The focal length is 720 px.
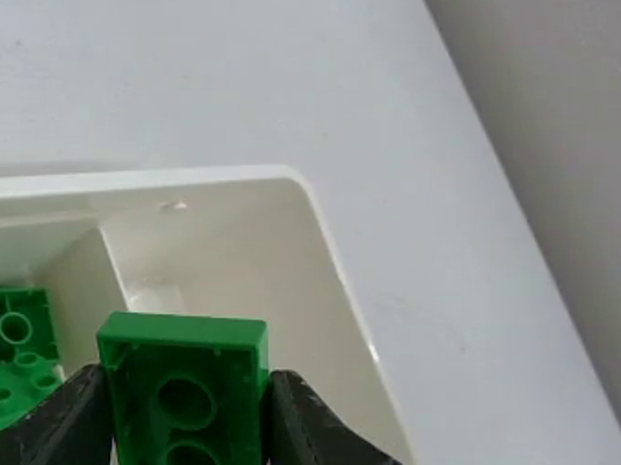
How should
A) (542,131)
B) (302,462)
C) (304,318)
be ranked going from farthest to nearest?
1. (542,131)
2. (304,318)
3. (302,462)

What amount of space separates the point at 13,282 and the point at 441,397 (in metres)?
0.30

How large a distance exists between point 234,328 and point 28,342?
158mm

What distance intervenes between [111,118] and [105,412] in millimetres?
272

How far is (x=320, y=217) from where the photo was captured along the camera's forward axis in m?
0.30

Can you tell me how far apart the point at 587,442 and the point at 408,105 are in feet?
0.98

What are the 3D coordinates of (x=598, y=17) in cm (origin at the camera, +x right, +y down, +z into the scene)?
(23.9, -17.9, 65.3)

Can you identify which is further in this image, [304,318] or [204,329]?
[304,318]

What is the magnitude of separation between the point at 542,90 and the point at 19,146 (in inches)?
19.78

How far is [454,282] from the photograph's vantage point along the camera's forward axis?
536 mm

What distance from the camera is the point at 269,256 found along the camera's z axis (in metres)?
0.32

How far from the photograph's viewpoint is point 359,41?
586 mm

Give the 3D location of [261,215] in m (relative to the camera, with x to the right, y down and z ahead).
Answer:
(-0.022, -0.007, 0.313)

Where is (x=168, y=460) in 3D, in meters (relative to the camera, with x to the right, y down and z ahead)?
(-0.029, 0.047, 0.141)

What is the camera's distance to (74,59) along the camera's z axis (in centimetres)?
37.4

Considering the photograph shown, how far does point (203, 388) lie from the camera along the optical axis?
13.2 centimetres

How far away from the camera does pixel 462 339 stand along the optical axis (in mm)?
511

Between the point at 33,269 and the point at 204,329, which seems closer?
the point at 204,329

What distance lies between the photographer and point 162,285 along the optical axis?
1.131 feet

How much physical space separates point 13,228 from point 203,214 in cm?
8.6

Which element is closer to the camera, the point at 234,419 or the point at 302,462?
the point at 302,462

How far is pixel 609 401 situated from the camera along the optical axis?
641mm

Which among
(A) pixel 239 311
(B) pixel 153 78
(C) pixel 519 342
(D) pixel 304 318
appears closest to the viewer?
(D) pixel 304 318
